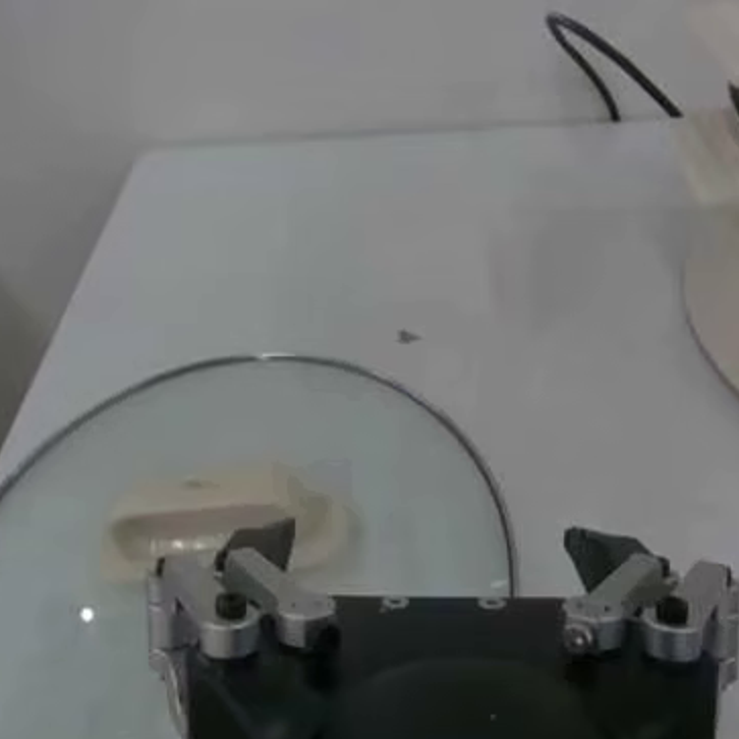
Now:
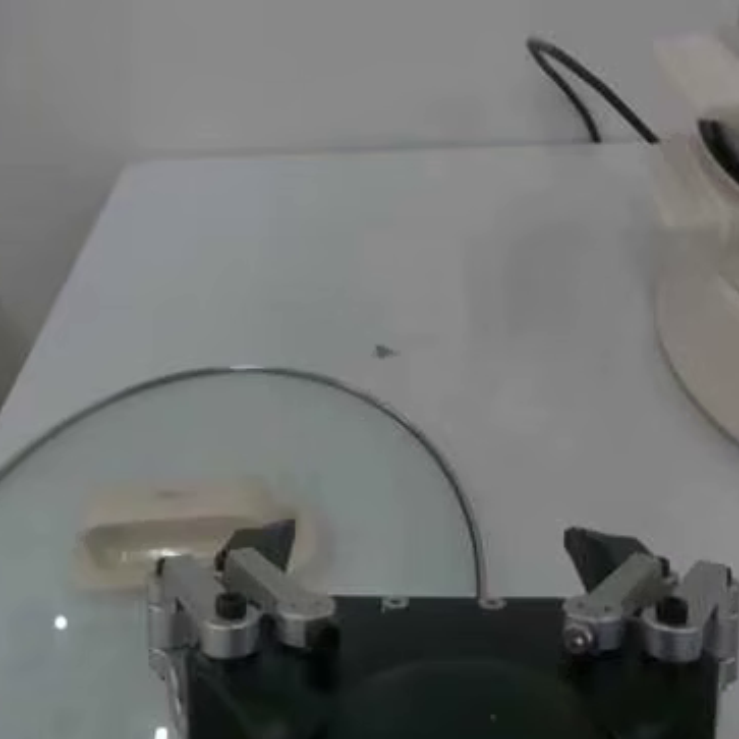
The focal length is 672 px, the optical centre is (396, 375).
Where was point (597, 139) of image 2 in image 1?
[617, 118]
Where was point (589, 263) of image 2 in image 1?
[613, 244]
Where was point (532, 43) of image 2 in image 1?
[551, 18]
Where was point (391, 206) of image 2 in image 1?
[409, 191]
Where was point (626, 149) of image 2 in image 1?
[647, 127]
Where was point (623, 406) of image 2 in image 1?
[653, 388]
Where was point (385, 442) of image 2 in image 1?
[411, 429]
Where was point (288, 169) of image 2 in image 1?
[303, 156]
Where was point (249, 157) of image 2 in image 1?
[264, 145]
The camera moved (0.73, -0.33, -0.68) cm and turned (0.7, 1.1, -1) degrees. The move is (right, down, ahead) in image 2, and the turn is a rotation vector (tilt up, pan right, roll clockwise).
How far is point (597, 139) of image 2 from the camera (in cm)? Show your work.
In image 1: (617, 118)
Lens distortion: small
Without the rotation = (617, 118) rotated by (-0.7, -1.1, 1) degrees = (606, 133)
Shift in x = 606 - 597 = 9 px, too small to triangulate
Depth: about 66.2 cm
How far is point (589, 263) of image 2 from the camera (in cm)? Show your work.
In image 1: (613, 244)
Lens distortion: small
Without the rotation = (613, 244) rotated by (-0.7, -1.1, 1) degrees = (601, 257)
Shift in x = 601 - 589 = 12 px
Pixels from centre = 601 - 396 = 205 px
Depth = (focal length * move right - pixels from centre * move ahead) / shift = (672 * 0.73 - 205 * (-0.68)) / 12 = (490.56 - (-139.4)) / 12 = 629.96 / 12 = 52.5 cm
